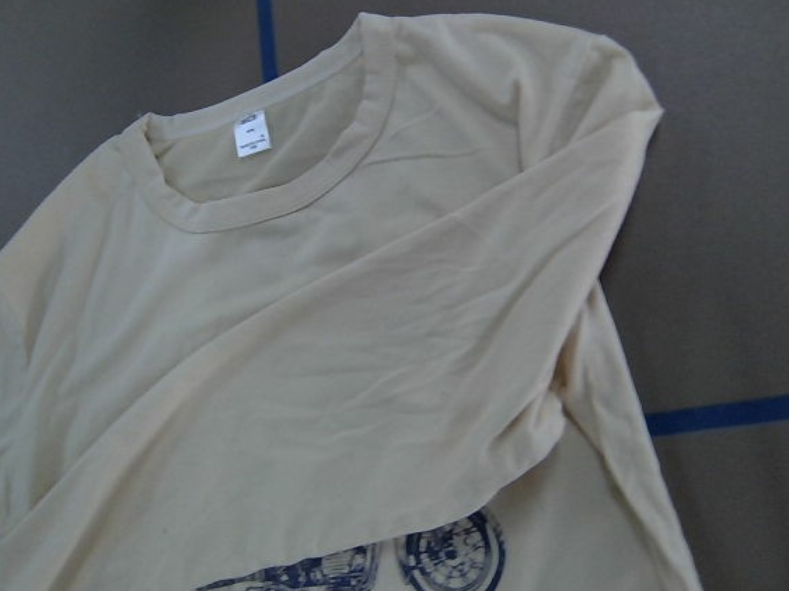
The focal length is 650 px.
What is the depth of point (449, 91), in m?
0.345
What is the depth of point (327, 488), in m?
0.323
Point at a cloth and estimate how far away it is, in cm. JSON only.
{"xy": [229, 366], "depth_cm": 36.0}
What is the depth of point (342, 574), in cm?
31.9
